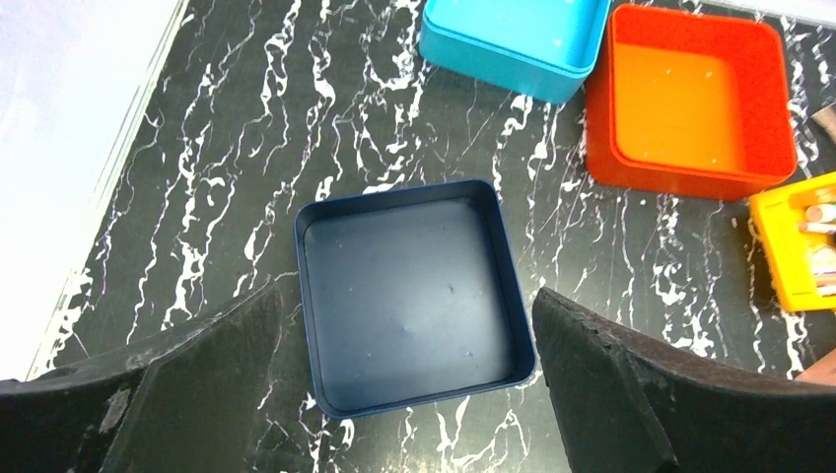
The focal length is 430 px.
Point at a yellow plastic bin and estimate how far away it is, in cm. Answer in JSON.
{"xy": [776, 206], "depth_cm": 42.0}
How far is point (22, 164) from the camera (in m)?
0.363
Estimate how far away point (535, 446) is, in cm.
38.9
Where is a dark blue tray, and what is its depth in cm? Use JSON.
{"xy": [416, 325], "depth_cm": 40.6}
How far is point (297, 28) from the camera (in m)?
0.483
